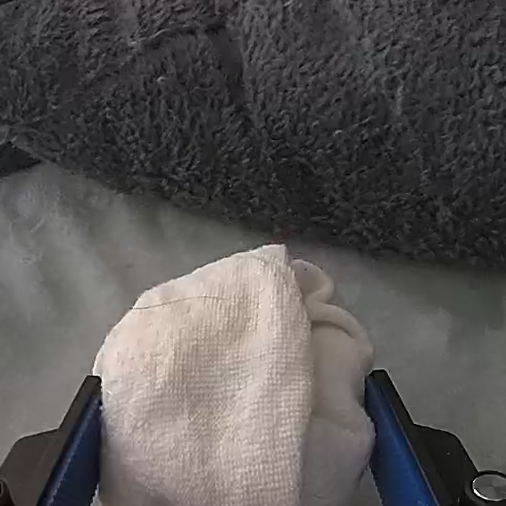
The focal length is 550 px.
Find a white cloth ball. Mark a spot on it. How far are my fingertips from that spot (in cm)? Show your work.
Where the fingertips would meet: pixel (239, 390), depth ≈ 12.9 cm
White cloth ball: pixel (237, 425), depth ≈ 9.4 cm
Forward = object depth − fingertip depth = 9.4 − 12.9 = -3.5 cm
Right of the fingertips ≈ -0.1 cm
Down from the fingertips ≈ -0.3 cm
Total distance = √(forward² + right² + down²) = √((-3.5)² + (-0.1)² + (-0.3)²) = 3.5 cm
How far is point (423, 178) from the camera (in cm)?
16.9
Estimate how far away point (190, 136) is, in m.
0.205
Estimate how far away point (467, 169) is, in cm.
16.0
